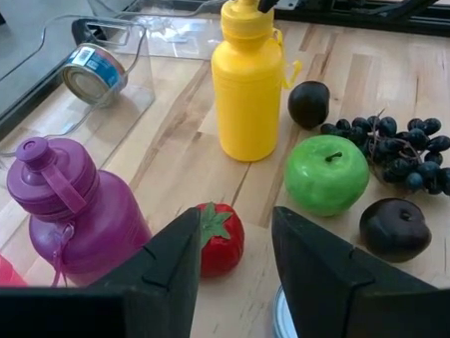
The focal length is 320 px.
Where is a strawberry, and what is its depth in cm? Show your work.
Location: (217, 241)
Opposite edges: (219, 203), (223, 274)
Size in pixels = √((223 - 219)² + (274 - 203)²) = 71 px
Physical size ≈ 6.2 cm
Distance = focal length × physical size / size in pixels = 320 × 6.2 / 71 = 27.9 cm
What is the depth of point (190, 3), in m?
0.68
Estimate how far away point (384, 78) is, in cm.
48.2
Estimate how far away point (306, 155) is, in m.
0.32
